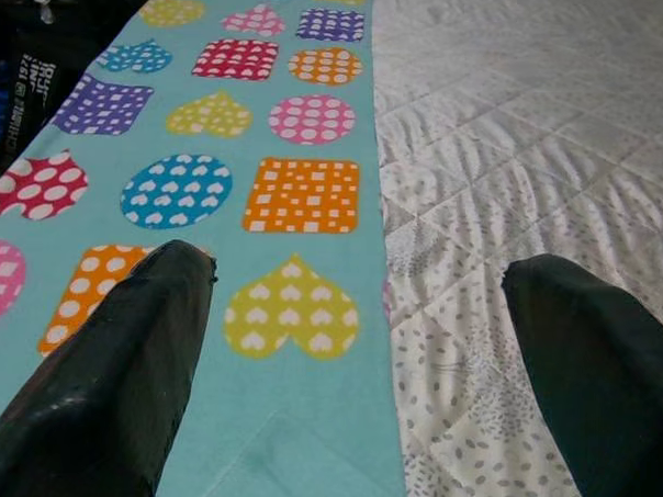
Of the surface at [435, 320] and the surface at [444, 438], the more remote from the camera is the surface at [435, 320].
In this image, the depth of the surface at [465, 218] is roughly 0.532 m.
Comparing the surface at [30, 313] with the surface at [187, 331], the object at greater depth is the surface at [30, 313].
